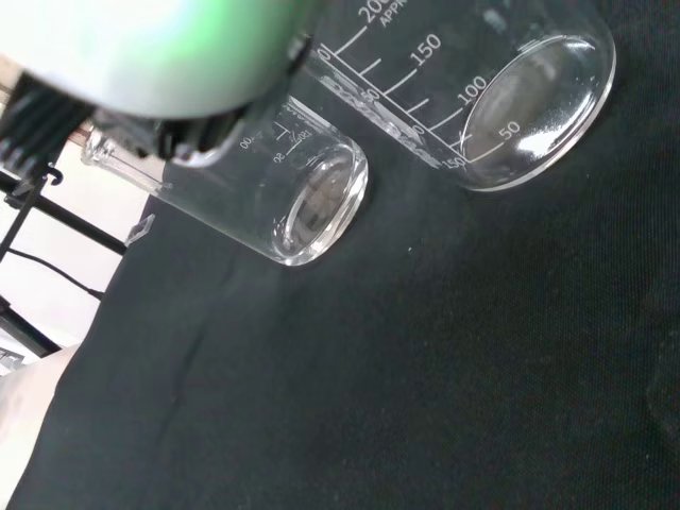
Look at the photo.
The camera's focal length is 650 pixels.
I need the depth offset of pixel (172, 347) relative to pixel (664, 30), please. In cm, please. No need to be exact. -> 18
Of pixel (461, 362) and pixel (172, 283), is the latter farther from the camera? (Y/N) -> Y.
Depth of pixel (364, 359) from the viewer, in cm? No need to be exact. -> 21
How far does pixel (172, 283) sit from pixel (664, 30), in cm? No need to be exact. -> 31
